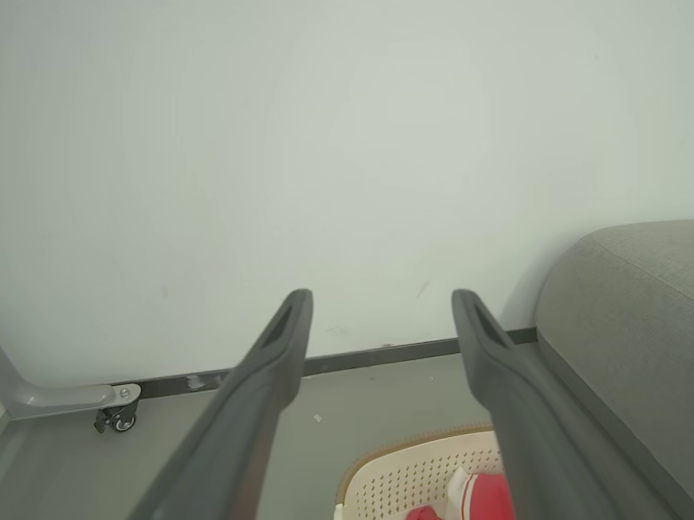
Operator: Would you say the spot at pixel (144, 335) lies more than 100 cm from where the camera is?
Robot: No.
